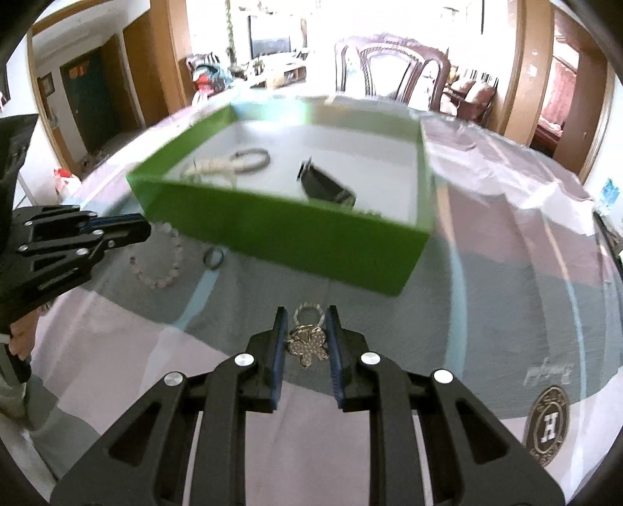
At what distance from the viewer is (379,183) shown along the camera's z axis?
0.869 feet

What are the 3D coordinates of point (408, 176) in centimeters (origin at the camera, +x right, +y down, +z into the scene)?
(12.9, -9.9, 27.5)

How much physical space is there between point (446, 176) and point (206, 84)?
3117 millimetres

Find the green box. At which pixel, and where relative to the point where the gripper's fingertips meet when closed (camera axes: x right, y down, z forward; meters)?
(284,230), offset (-0.016, -0.052, 0.031)

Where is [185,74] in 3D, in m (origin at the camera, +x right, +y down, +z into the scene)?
(-1.587, -2.320, 2.159)

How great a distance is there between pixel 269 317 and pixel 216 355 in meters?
0.048

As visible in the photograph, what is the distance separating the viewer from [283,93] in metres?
0.565

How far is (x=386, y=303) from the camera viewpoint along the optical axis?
0.568 feet

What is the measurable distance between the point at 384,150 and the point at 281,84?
4233 mm

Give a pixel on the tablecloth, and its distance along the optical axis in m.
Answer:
[506,304], 0.160 m

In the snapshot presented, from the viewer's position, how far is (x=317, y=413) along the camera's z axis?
0.411ft

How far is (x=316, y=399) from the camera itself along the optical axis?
132 mm

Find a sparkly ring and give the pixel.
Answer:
[310, 313]

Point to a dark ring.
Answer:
(213,258)

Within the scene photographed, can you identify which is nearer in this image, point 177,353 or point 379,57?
point 177,353

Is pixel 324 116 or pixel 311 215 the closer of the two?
pixel 311 215

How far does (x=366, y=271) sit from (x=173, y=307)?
15.7 cm

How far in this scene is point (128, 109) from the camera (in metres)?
2.664

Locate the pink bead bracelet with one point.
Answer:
[160, 257]

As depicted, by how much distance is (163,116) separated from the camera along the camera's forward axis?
2747 mm

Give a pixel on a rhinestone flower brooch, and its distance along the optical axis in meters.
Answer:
(308, 346), 0.116 meters

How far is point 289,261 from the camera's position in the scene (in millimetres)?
190
